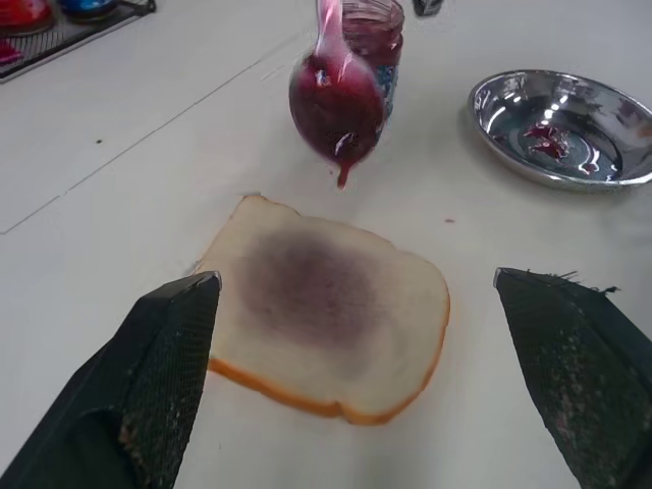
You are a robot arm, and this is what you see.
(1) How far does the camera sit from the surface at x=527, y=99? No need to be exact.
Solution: 13 in
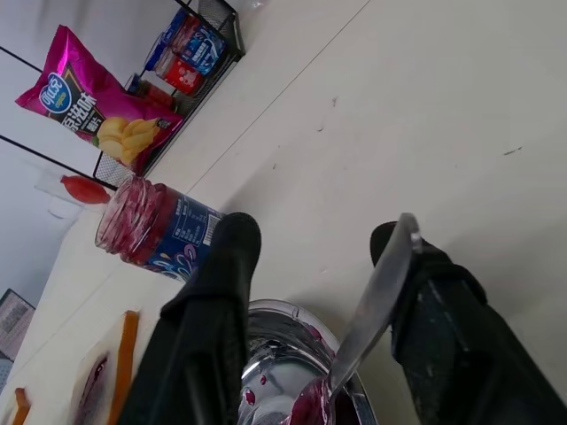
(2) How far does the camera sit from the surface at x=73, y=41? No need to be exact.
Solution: 18 in
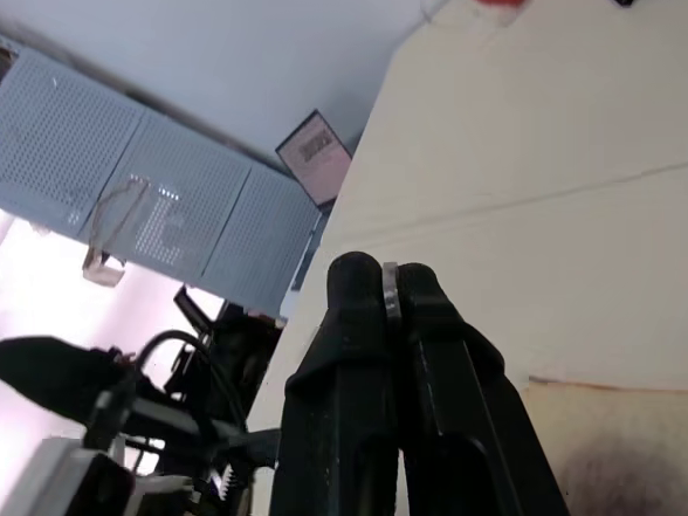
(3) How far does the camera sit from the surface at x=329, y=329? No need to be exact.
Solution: 3 in
